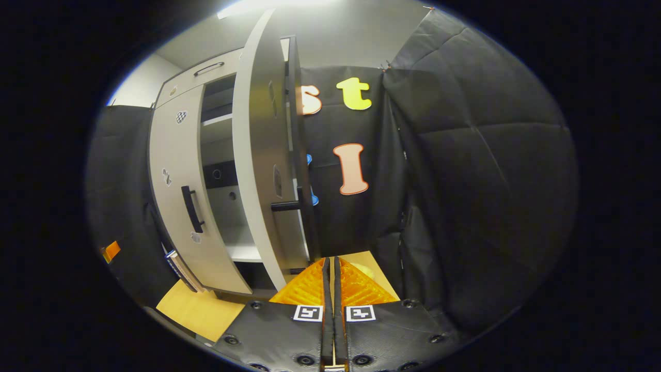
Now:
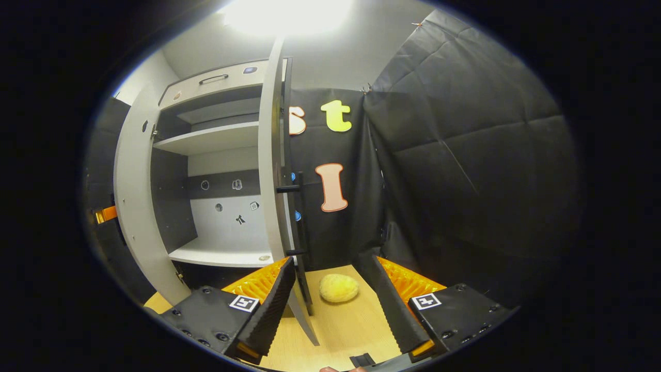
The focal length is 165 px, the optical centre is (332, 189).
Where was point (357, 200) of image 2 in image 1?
[378, 182]
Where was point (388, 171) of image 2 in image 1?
[411, 153]
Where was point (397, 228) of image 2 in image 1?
[418, 214]
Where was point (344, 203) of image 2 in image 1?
[364, 186]
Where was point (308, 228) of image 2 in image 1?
[325, 212]
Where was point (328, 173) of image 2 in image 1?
[347, 154]
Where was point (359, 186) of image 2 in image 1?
[380, 167]
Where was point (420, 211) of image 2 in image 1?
[444, 200]
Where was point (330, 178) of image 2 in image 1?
[349, 159]
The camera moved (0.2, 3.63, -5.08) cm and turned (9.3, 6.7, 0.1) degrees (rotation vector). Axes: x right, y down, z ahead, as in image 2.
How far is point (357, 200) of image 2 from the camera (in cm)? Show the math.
Same point in image 1: (378, 182)
Lens distortion: small
Corrected for the turn = (378, 182) rotated by (-9.3, -6.7, -0.1) degrees = (358, 209)
Parallax in y = 209 - 200 = 9 px, too small to triangulate
Depth by eye ≈ 99.4 cm
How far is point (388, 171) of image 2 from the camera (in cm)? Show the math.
Same point in image 1: (411, 153)
Lens distortion: too large to triangulate
Depth by eye ≈ 86.7 cm
